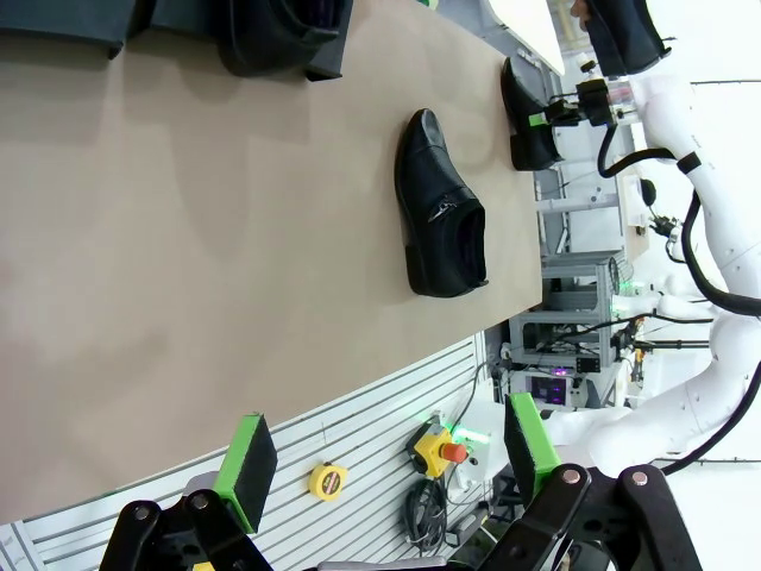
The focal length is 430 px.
**Question:** If the yellow tape measure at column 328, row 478 were tagged 'small' and the shoe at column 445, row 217 tagged 'large', would the tags be wrong? Answer in JSON.
**Answer:** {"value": "no"}

**Question:** Scrolling through this picture from its lower end, which of the yellow tape measure or the shoe do you come across first? Answer in JSON.
**Answer:** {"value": "the yellow tape measure"}

**Question:** Keeping the yellow tape measure visible while masking the shoe, from which side of the image should a card slide in: left or right? Answer in JSON.
**Answer:** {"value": "right"}

**Question:** A case fits the shoe snugly. Would there be room to spare if the yellow tape measure were put in it instead? Answer in JSON.
**Answer:** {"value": "yes"}

